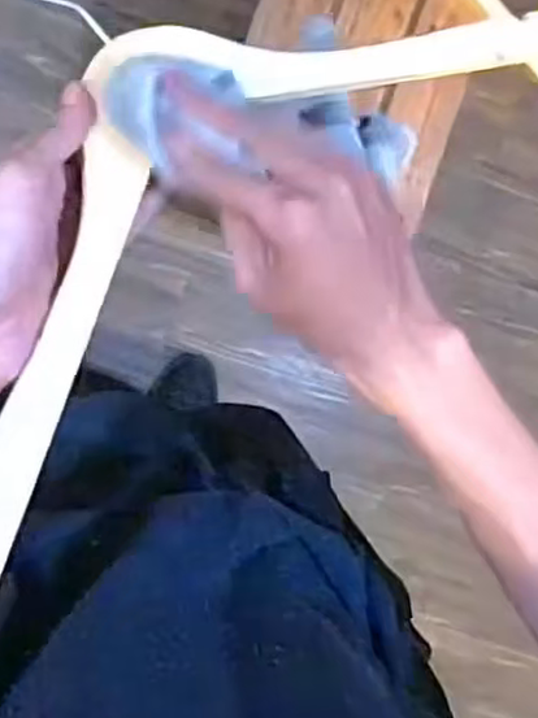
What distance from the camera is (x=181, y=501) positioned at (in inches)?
18.99

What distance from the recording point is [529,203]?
62.54 inches

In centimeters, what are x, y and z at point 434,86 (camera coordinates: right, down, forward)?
(20.0, -32.9, 101.1)

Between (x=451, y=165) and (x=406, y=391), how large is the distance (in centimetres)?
129.4

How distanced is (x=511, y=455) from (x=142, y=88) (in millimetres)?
236

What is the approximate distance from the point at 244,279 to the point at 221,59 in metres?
0.11

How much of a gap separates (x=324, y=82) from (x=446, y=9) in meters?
0.67

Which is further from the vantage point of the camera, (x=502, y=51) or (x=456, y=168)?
(x=456, y=168)

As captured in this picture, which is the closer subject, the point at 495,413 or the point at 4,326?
the point at 4,326

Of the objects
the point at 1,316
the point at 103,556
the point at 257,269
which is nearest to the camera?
the point at 1,316

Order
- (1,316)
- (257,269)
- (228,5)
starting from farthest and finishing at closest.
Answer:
(228,5)
(257,269)
(1,316)

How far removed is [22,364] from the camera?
1.198 feet

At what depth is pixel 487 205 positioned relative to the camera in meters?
1.60

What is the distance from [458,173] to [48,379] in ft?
4.46

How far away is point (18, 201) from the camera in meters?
0.35

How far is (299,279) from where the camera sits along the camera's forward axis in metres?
0.37

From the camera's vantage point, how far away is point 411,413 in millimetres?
395

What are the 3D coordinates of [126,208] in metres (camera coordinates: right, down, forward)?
(-0.066, -0.070, 0.385)

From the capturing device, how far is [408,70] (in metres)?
0.43

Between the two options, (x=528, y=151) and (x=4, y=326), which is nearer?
(x=4, y=326)

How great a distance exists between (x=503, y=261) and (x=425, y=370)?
4.218 feet

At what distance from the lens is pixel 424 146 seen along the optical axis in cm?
103.5

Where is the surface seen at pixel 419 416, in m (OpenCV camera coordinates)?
(0.068, 0.025, 0.396)
